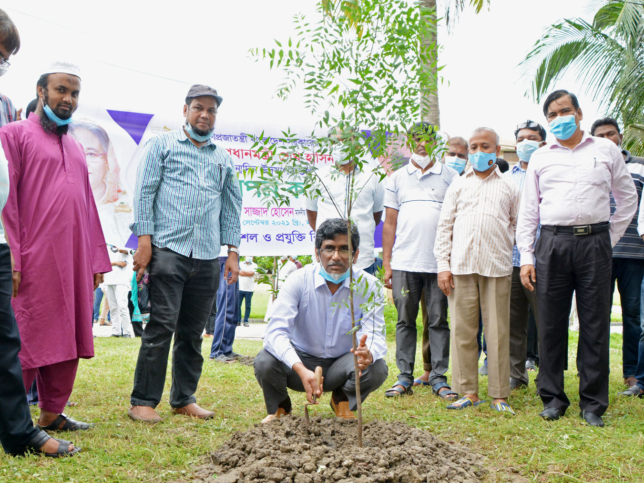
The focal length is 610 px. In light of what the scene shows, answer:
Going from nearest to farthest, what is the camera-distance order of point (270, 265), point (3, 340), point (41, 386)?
1. point (3, 340)
2. point (41, 386)
3. point (270, 265)

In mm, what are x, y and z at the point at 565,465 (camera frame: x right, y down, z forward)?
(1262, 1158, 3202)

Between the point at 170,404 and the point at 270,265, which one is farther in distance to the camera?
the point at 270,265

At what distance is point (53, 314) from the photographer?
353cm

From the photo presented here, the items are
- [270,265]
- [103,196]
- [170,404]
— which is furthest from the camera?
[270,265]

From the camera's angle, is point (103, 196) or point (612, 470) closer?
point (612, 470)

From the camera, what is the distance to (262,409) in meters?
4.43

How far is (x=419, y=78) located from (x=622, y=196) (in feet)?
6.56

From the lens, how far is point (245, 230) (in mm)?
7515

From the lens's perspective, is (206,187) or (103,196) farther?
(103,196)

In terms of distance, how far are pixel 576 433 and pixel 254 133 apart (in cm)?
561

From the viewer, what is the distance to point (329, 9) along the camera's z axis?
304 centimetres

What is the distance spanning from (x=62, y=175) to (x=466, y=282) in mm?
2912

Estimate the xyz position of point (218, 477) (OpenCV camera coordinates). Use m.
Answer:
(-0.49, 1.11, 2.88)

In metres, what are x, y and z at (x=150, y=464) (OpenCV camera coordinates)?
(-0.88, 1.14, 3.13)

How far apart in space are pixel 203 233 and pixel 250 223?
3398 millimetres

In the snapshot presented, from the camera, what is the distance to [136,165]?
23.4 ft

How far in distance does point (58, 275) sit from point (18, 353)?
0.50m

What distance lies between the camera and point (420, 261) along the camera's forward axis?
511 centimetres

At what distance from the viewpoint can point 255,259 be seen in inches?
417

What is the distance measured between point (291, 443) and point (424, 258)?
234 centimetres

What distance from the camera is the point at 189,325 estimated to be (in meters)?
4.21

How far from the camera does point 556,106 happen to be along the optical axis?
173 inches
